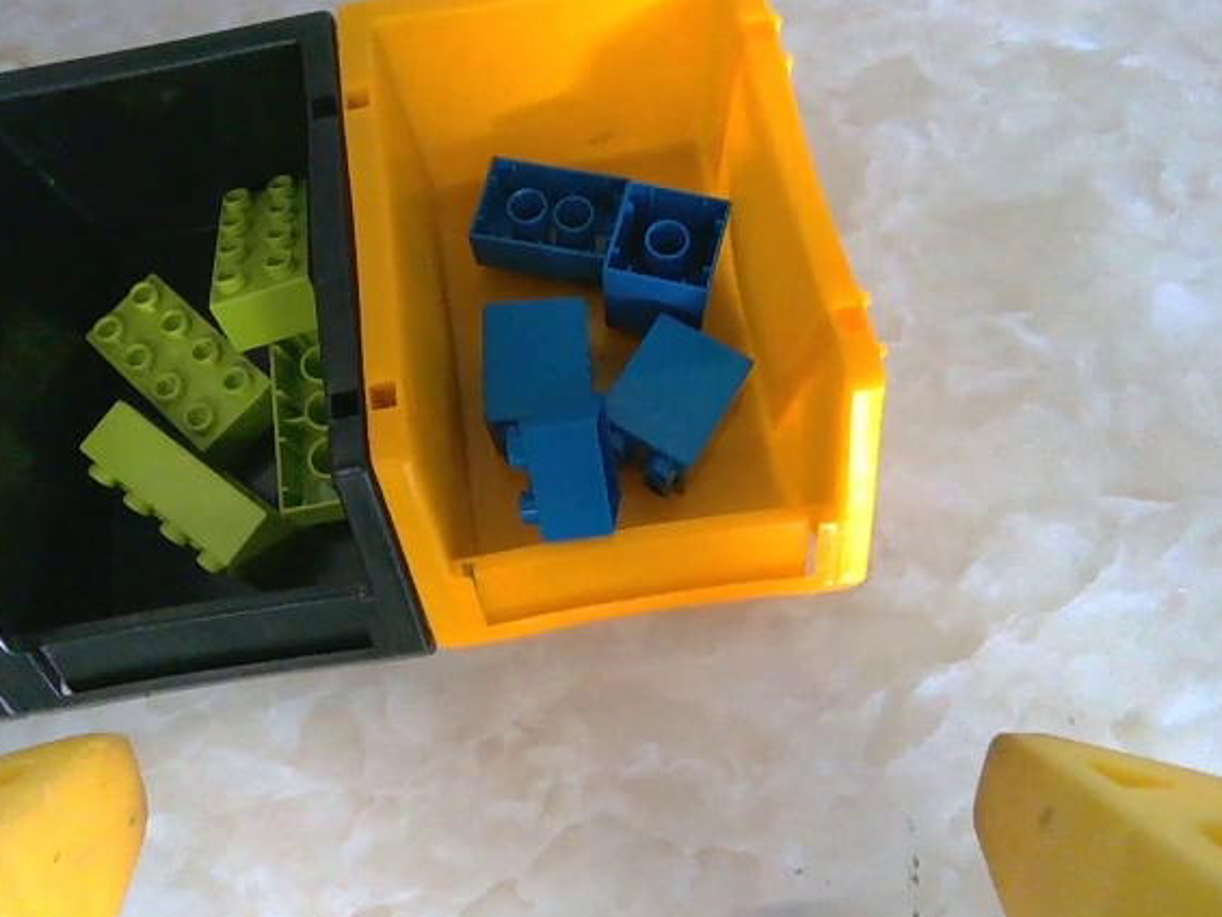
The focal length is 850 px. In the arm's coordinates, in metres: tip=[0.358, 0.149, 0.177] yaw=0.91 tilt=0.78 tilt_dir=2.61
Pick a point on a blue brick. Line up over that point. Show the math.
Blue brick: at (669, 403)
Where the gripper would land: (625, 753)
Gap right in the image: about 0.017 m
Gap up in the image: about 0.097 m
Image right, in the arm's axes = (cos(yaw), sin(yaw)) = (cos(0.91), sin(0.91)) = (0.614, 0.790)
Image up, in the arm's axes = (-sin(yaw), cos(yaw)) = (-0.790, 0.614)
Move = gap right * image right + gap up * image up = 0.017 * (0.614, 0.790) + 0.097 * (-0.790, 0.614) = (-0.066, 0.073) m
New position = tip + move = (0.358, 0.149) + (-0.066, 0.073) = (0.292, 0.222) m
Length of the move = sqrt((-0.066)^2 + 0.073^2) = 0.098 m
Lined up already (within 0.02 m)? 0.098 >= 0.02, so no
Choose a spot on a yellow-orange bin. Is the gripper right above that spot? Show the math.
Yellow-orange bin: at (634, 68)
Where the gripper would land: (625, 753)
Gap right in the image: about 0.011 m
Gap up in the image: about 0.206 m
Image right, in the arm's axes = (cos(yaw), sin(yaw)) = (cos(0.91), sin(0.91)) = (0.614, 0.790)
Image up, in the arm's axes = (-sin(yaw), cos(yaw)) = (-0.790, 0.614)
Move = gap right * image right + gap up * image up = 0.011 * (0.614, 0.790) + 0.206 * (-0.790, 0.614) = (-0.156, 0.135) m
New position = tip + move = (0.358, 0.149) + (-0.156, 0.135) = (0.202, 0.284) m
Length of the move = sqrt((-0.156)^2 + 0.135^2) = 0.206 m
Lined up (within 0.02 m)? 0.206 >= 0.02, so no
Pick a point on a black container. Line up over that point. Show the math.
Black container: at (83, 176)
Where the gripper would land: (625, 753)
Gap right in the image: about -0.171 m
Gap up in the image: about 0.179 m
Image right, in the arm's axes = (cos(yaw), sin(yaw)) = (cos(0.91), sin(0.91)) = (0.614, 0.790)
Image up, in the arm's axes = (-sin(yaw), cos(yaw)) = (-0.790, 0.614)
Move = gap right * image right + gap up * image up = -0.171 * (0.614, 0.790) + 0.179 * (-0.790, 0.614) = (-0.246, -0.025) m
New position = tip + move = (0.358, 0.149) + (-0.246, -0.025) = (0.112, 0.124) m
Length of the move = sqrt((-0.246)^2 + (-0.025)^2) = 0.247 m
Lined up already (within 0.02 m)? 0.247 >= 0.02, so no
